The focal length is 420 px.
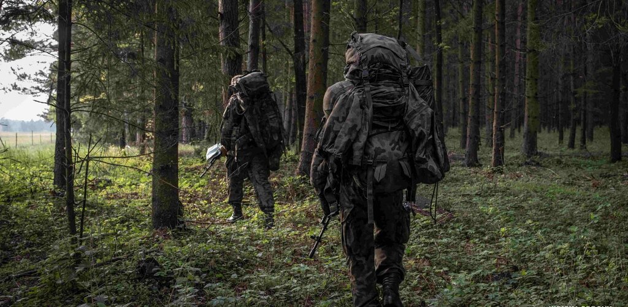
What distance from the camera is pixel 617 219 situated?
6266mm

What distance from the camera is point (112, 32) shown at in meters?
5.00

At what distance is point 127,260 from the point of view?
4691 millimetres

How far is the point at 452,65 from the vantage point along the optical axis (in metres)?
38.1

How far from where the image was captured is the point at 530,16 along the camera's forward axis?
15.5m

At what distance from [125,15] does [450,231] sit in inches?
209

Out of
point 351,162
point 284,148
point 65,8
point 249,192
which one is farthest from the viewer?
point 249,192

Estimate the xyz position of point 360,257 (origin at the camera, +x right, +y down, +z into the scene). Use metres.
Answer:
(0.41, 0.91, 3.64)

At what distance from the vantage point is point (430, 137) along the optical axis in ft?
12.1

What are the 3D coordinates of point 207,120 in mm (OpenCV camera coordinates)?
(-3001, -925, 11719)

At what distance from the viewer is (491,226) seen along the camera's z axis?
6465 millimetres

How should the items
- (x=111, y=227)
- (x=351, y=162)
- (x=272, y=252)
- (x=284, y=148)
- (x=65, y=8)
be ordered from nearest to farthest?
(x=351, y=162) → (x=65, y=8) → (x=272, y=252) → (x=111, y=227) → (x=284, y=148)

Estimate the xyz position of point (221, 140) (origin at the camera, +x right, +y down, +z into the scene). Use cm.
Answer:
(-174, -25, 778)

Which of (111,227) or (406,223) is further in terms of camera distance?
(111,227)

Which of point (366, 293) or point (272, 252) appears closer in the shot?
point (366, 293)

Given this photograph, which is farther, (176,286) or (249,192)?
(249,192)

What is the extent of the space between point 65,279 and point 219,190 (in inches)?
265

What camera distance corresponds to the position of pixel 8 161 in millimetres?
13422

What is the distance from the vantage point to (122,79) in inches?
251

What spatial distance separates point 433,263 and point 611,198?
17.1 ft

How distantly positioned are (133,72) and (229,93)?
113 inches

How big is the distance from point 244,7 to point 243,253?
11080mm

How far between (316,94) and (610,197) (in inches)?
252
